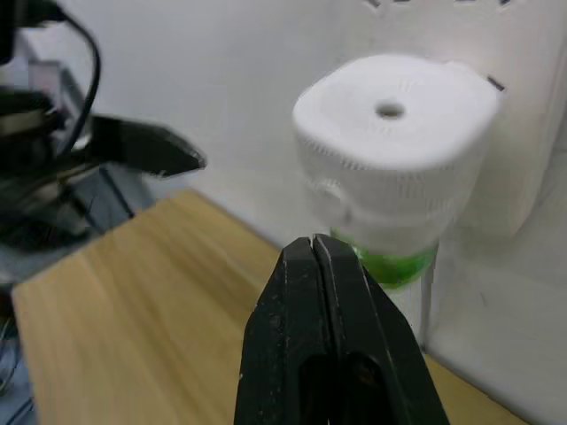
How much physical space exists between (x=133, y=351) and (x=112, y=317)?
6.6 cm

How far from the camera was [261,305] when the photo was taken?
0.07 meters

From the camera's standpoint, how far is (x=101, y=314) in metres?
0.42

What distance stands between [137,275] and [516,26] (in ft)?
1.54

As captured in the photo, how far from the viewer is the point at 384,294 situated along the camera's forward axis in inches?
2.82

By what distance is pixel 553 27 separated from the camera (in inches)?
4.11

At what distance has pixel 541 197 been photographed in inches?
6.20

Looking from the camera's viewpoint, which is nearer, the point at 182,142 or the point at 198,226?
the point at 182,142

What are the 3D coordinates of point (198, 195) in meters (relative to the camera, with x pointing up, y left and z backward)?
(0.027, 0.144, -0.585)

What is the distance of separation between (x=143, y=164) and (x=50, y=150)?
0.157ft

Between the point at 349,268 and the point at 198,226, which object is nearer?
the point at 349,268

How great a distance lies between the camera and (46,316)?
443 mm

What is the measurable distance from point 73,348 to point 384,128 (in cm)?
43.6

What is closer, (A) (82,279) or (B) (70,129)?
(B) (70,129)

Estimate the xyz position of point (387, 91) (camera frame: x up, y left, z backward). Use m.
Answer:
(0.041, -0.035, -0.116)

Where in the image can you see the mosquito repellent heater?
[395, 154]

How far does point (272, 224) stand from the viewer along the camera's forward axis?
42.3 cm

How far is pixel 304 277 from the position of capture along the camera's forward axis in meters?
0.07
